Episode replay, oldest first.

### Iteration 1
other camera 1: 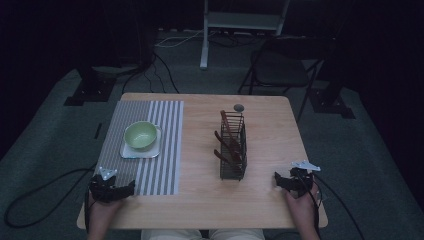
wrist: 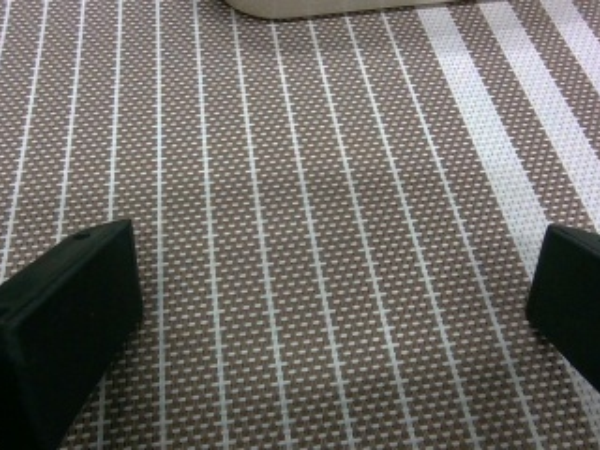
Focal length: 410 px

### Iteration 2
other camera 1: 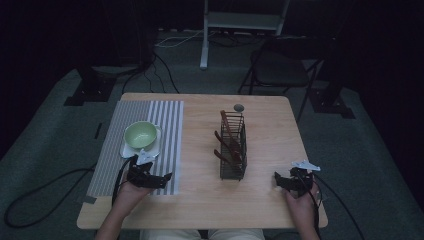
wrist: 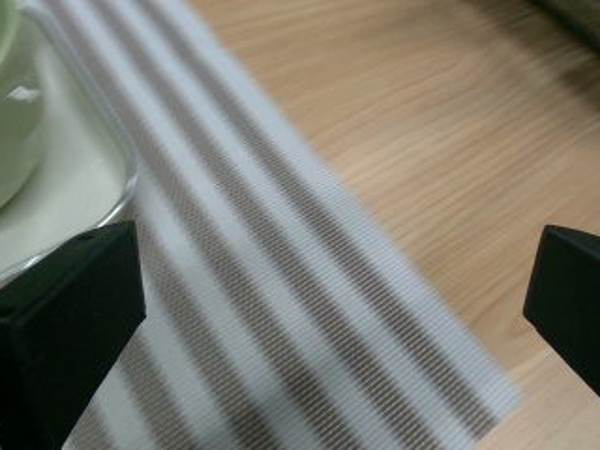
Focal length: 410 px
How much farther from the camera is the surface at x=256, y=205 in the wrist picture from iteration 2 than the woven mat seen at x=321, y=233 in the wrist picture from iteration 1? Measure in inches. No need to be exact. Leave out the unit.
3
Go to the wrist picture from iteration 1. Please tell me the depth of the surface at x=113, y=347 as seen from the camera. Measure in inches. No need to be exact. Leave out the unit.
3
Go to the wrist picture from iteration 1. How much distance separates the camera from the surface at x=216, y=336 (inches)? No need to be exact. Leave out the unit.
4
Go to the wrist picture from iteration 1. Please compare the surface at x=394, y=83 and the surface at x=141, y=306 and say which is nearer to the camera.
surface at x=141, y=306
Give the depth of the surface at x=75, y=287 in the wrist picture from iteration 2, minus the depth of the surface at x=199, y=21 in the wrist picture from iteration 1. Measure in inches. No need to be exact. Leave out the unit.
-3
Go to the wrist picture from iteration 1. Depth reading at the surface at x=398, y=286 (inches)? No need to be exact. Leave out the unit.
4
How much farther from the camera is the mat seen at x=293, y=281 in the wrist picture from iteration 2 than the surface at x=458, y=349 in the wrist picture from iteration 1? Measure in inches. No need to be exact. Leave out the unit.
3
